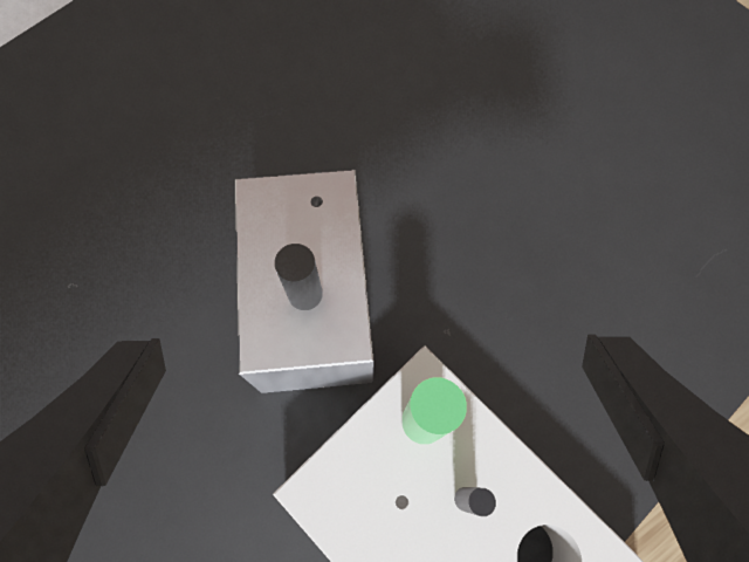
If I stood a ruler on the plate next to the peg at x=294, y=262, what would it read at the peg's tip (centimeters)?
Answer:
3.1
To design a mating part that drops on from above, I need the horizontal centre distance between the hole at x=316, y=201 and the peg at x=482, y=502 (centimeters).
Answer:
11.3
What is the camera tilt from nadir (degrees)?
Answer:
19
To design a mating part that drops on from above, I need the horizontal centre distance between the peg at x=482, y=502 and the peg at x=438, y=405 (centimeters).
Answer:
2.8
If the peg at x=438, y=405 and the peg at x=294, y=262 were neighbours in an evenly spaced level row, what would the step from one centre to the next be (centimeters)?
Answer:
5.8
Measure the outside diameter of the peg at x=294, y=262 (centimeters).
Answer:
1.2
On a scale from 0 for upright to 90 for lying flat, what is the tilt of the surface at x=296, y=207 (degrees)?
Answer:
90
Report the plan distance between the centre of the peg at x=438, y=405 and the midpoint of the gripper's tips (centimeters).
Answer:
1.8
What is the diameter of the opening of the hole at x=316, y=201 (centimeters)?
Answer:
0.5
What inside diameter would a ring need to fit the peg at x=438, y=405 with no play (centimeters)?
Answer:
1.5
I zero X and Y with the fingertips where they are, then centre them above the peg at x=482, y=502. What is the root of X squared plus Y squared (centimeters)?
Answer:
4.3
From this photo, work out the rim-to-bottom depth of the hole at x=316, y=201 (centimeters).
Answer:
0.7
